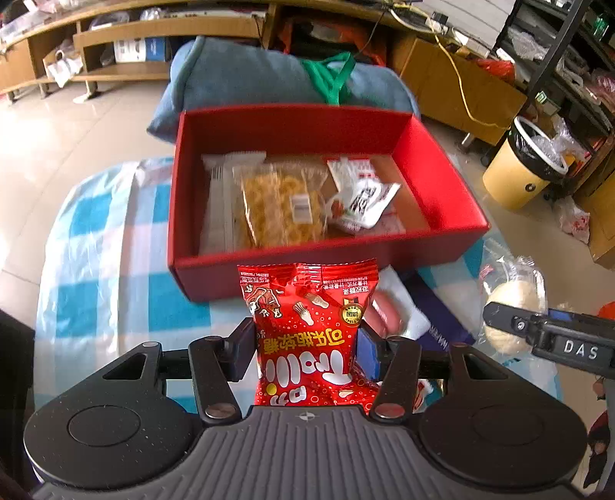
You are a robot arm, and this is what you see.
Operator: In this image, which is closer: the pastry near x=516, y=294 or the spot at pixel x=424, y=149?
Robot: The pastry near x=516, y=294
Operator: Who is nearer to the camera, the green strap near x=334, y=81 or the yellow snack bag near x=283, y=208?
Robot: The yellow snack bag
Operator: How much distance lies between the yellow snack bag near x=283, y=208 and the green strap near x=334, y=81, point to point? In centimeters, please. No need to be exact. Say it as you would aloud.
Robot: Twenty-three centimetres
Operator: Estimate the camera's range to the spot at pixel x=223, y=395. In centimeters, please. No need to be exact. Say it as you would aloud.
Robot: Seven centimetres
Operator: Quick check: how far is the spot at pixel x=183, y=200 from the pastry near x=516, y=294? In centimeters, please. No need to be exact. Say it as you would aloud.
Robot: Twenty-seven centimetres
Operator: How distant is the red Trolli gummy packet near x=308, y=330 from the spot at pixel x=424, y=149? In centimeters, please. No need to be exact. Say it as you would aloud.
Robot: Twenty-eight centimetres
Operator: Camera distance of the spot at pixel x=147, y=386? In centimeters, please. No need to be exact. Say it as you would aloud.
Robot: Six centimetres
